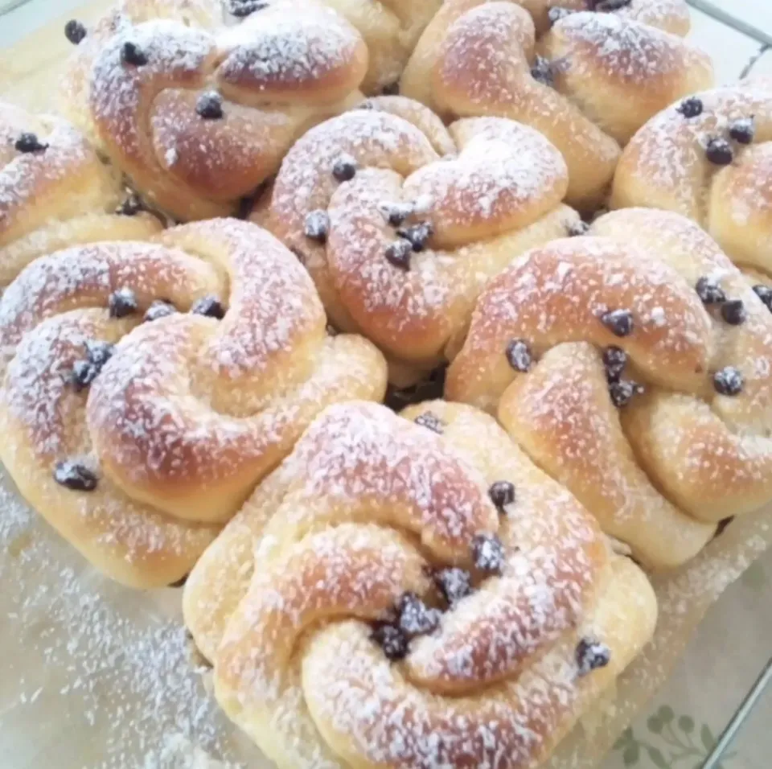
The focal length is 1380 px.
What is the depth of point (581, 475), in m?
0.370
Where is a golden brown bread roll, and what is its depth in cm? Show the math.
Location: (414, 220)
Edge pixels: (296, 251), (566, 174)
Apparent size = √((566 - 296)² + (251 - 174)²) = 281 px
Actual size ≈ 8.3 cm
Distance = focal length × actual size / apparent size = 1380 × 8.3 / 281 = 40.8 cm
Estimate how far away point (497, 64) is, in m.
0.440
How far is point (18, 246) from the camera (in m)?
0.419
